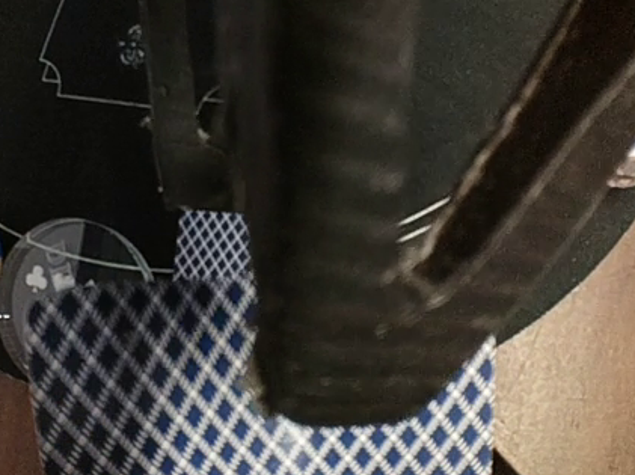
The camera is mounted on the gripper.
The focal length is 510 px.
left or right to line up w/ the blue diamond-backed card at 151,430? From what I can see, left.
